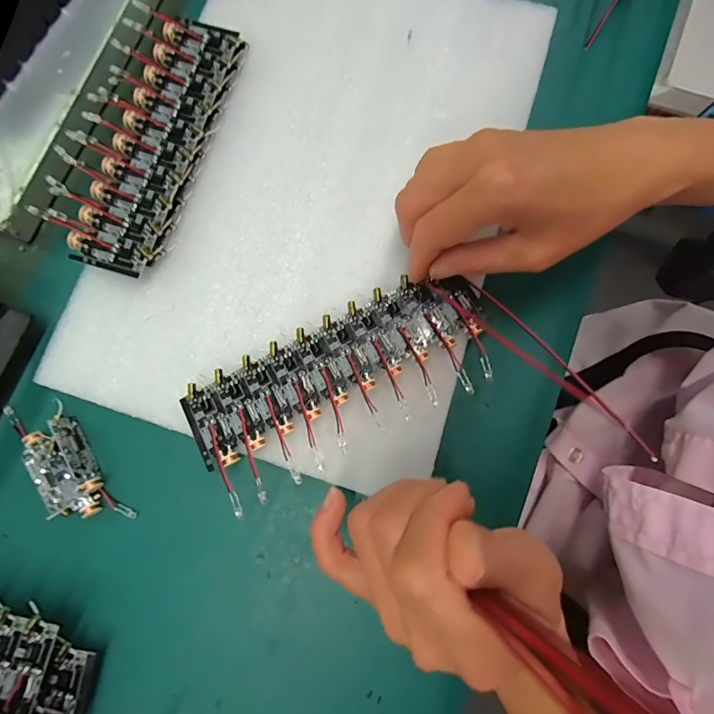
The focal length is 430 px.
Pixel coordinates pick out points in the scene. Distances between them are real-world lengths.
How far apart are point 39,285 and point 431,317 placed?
235 mm

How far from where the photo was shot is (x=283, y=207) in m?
0.245

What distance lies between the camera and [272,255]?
240 millimetres

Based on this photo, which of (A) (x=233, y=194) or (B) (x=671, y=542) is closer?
(B) (x=671, y=542)

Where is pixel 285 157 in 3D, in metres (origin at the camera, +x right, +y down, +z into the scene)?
(-0.043, -0.119, 0.252)

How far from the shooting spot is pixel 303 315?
0.765ft

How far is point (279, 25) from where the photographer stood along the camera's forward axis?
26.2 centimetres

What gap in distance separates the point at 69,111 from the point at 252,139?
4.27 inches

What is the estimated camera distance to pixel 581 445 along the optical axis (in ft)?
1.107

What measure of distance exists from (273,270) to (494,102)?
6.57 inches

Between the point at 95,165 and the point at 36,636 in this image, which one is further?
the point at 95,165

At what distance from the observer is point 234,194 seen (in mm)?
248

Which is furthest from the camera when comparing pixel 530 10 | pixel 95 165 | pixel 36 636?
pixel 530 10

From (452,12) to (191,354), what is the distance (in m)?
0.265

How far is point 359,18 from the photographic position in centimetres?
26.7

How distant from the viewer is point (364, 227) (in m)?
0.245

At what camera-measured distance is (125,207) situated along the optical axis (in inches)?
9.26

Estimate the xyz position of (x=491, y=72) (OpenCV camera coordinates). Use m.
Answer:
(0.081, -0.172, 0.257)

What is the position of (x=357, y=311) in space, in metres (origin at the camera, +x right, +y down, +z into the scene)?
(0.000, -0.025, 0.232)

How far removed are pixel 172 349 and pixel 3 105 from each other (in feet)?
0.629

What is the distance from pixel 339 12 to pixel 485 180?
18.9cm

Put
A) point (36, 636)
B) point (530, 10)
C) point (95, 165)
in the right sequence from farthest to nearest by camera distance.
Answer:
point (530, 10)
point (95, 165)
point (36, 636)

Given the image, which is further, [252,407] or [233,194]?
[233,194]
